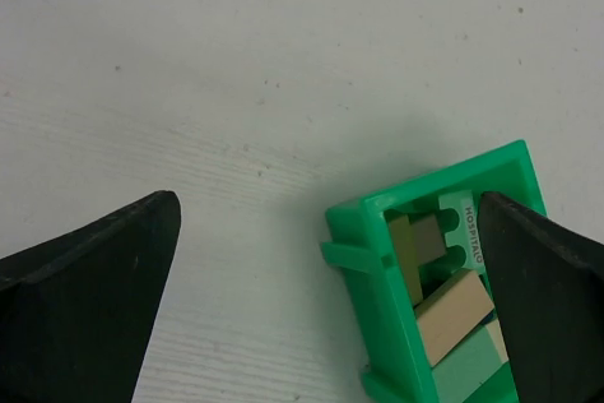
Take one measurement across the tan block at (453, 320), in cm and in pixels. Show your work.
True size ~ 3.1 cm
Endpoints: (432, 294), (466, 335)
Size in the image = sqrt((466 - 432)**2 + (335 - 294)**2) = 53 px
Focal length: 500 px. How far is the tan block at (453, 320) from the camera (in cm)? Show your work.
Depth = focal length * true size / size in the image = 500 * 3.1 / 53 = 29.2 cm
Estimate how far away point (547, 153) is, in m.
0.43
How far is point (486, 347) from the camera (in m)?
0.30
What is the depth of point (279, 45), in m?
0.33
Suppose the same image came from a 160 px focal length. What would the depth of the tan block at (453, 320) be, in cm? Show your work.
Depth = focal length * true size / size in the image = 160 * 3.1 / 53 = 9.4 cm
